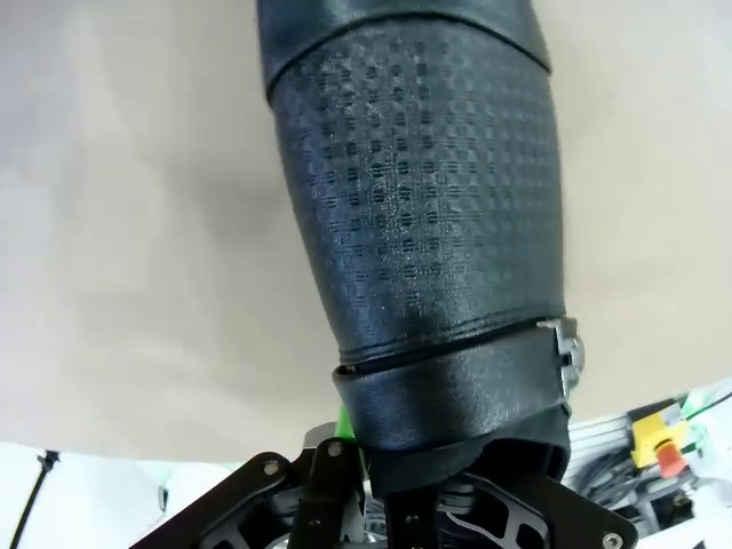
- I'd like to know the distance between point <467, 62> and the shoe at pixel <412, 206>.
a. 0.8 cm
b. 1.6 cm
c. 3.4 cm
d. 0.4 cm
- c. 3.4 cm
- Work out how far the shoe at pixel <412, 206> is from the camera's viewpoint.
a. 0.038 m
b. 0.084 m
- b. 0.084 m
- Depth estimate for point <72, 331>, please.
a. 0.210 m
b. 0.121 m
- a. 0.210 m
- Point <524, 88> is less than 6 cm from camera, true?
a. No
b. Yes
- a. No
